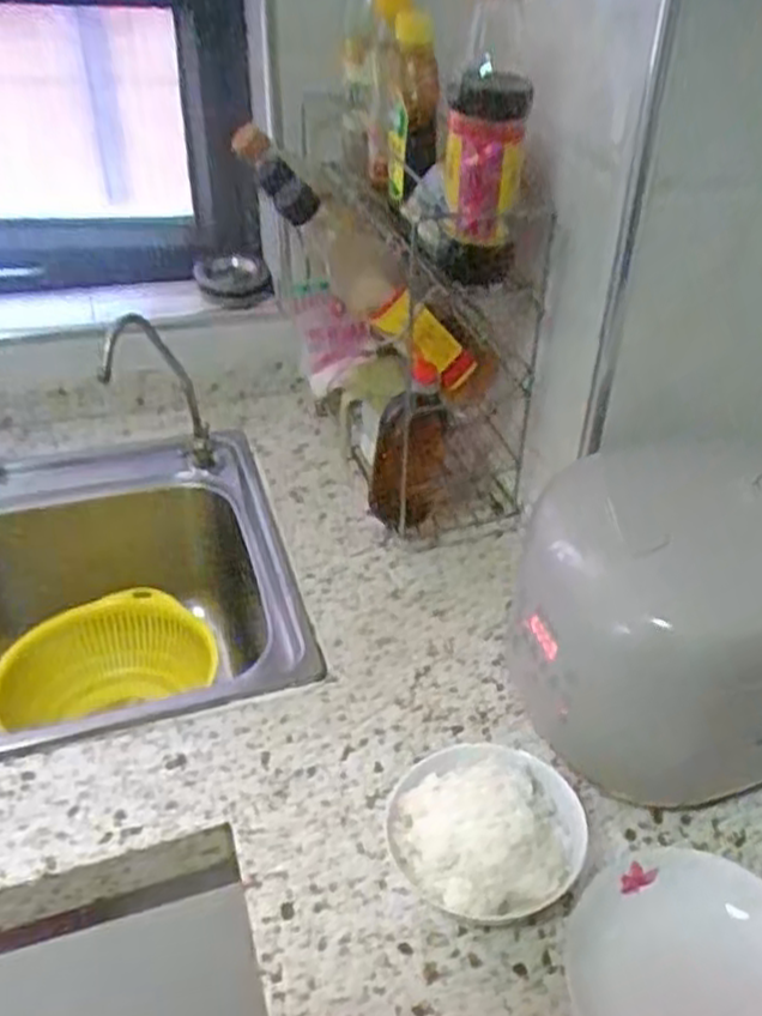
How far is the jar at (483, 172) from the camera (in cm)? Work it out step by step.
Endpoints: (489, 61), (459, 281)
Real size ~ 17.7 cm
Apparent size = sqrt((489 - 459)**2 + (281 - 61)**2) = 222 px
Focal length ~ 890 px
Depth = focal length * real size / apparent size = 890 * 17.7 / 222 = 71.0 cm
